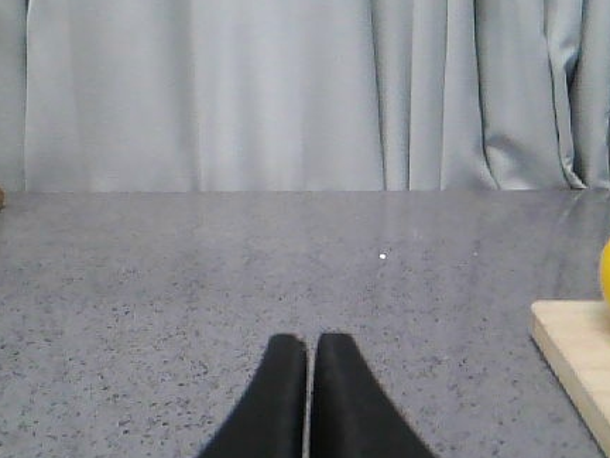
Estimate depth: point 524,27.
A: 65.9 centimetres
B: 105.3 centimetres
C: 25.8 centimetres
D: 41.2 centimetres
A

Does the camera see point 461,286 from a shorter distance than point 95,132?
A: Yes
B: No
A

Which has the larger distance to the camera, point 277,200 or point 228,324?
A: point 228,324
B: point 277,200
B

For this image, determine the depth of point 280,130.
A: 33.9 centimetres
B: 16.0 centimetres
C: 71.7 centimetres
C

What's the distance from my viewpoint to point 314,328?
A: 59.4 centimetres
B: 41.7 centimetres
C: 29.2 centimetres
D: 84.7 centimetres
B

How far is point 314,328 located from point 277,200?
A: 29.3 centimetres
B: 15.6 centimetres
A

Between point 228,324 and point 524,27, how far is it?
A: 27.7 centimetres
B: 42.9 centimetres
B

